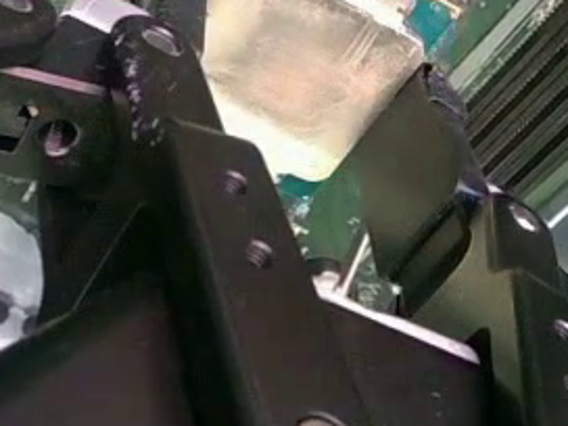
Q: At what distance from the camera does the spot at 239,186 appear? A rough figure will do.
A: Roughly 0.09 m
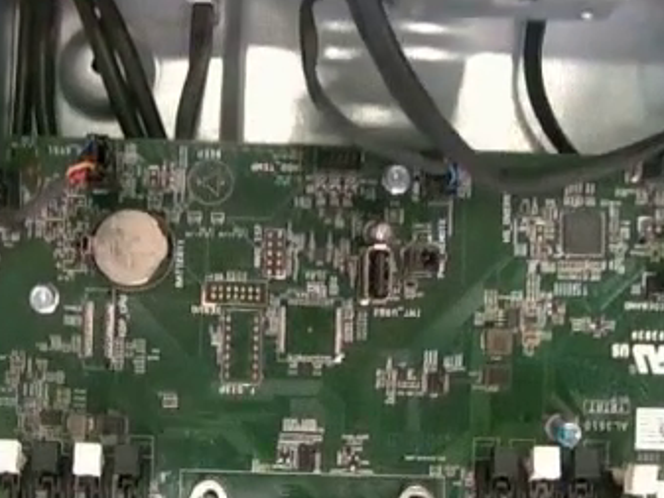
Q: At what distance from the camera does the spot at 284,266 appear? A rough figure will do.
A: Roughly 0.21 m
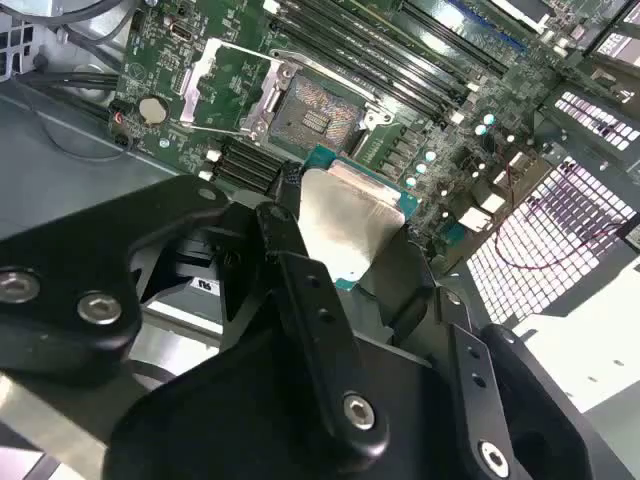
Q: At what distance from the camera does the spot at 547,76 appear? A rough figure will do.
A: Roughly 0.28 m
